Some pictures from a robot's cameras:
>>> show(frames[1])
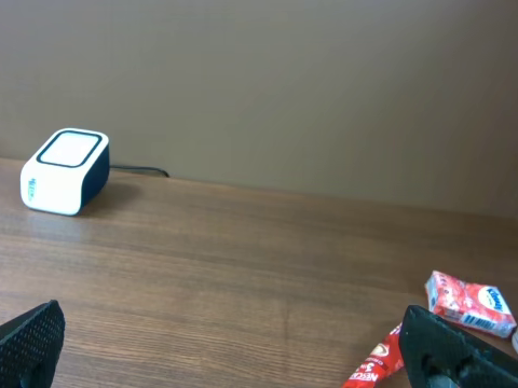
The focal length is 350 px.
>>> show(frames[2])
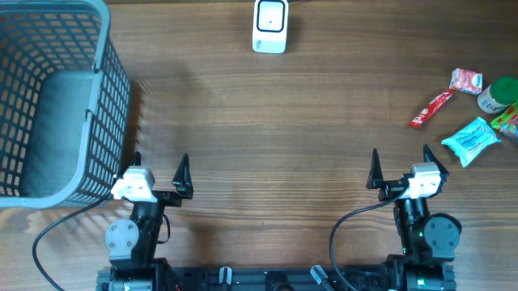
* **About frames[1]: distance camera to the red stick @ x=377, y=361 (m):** 0.298
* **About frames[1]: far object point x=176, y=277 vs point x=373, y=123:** point x=373, y=123
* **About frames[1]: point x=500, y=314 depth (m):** 0.377
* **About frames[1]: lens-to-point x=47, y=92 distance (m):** 0.561
